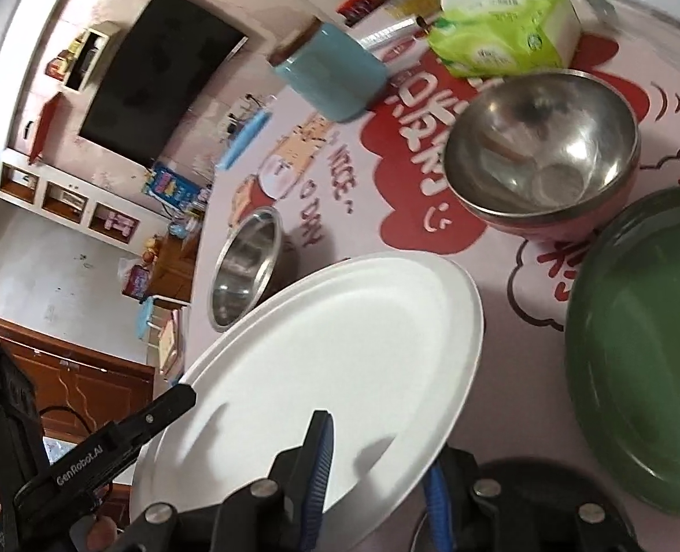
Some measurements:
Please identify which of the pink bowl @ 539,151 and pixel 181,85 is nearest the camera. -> pink bowl @ 539,151
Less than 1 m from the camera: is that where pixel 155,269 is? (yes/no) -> No
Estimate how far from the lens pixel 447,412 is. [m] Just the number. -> 0.096
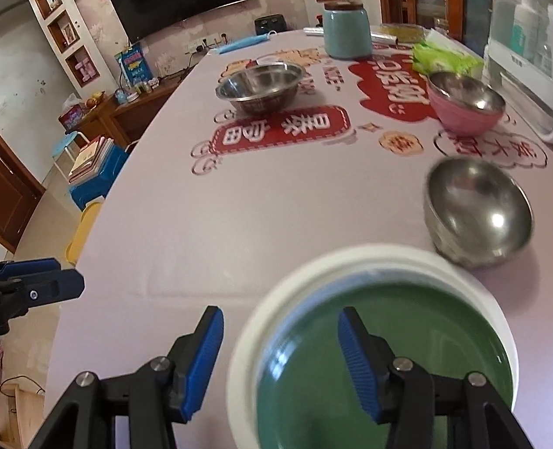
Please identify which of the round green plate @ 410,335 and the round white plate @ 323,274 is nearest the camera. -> round green plate
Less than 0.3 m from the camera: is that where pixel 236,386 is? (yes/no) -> Yes
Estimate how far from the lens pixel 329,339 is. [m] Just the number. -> 0.170
